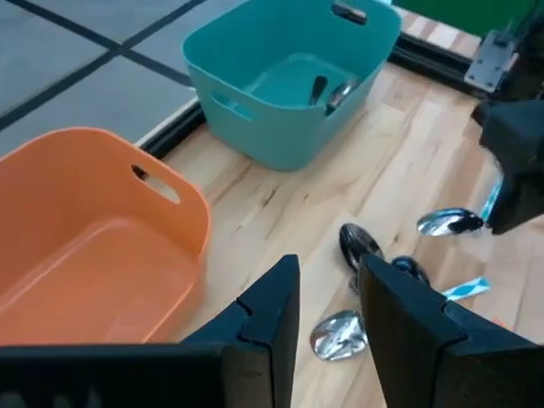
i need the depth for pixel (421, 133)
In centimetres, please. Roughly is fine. 52 cm
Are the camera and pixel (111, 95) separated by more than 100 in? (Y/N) N
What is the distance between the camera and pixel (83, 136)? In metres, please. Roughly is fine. 0.34 m
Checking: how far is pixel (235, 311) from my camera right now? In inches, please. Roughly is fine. 3 in
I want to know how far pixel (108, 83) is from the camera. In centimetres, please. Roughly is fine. 178 cm
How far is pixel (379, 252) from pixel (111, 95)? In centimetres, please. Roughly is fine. 167 cm
